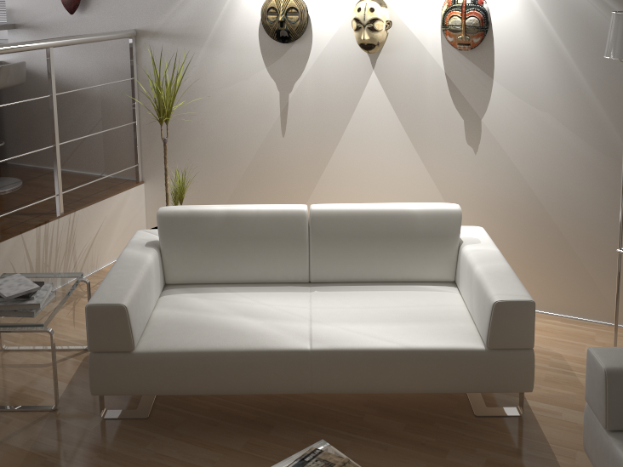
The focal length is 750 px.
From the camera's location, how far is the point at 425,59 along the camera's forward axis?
13.3 ft

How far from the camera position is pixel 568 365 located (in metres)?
3.73

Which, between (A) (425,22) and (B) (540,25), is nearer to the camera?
(B) (540,25)

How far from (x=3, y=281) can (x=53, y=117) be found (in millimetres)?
1231

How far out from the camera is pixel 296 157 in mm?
4585

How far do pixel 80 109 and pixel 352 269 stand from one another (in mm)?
2630

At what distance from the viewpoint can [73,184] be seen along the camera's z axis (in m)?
5.10

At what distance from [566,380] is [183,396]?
1729 millimetres

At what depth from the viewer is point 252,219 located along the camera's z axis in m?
3.61

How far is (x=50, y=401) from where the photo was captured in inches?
137

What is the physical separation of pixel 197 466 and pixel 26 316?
986mm

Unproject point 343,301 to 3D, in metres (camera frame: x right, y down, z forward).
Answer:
(0.14, 0.29, 3.44)

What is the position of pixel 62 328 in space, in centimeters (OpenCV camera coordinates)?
(-133, 50, 412)

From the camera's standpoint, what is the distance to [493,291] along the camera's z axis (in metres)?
3.10

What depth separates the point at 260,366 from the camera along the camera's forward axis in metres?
3.10

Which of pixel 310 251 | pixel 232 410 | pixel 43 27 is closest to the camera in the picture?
pixel 232 410

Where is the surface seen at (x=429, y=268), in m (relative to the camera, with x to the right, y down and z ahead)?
(0.55, 0.16, 3.62)

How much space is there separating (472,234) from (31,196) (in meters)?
2.84

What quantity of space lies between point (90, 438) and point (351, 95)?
2244 millimetres

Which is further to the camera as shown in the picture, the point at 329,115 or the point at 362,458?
the point at 329,115

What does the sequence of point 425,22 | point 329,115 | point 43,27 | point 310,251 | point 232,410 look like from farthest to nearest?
point 43,27 → point 329,115 → point 425,22 → point 310,251 → point 232,410

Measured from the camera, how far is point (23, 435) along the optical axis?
3245 millimetres

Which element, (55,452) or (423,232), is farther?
(423,232)
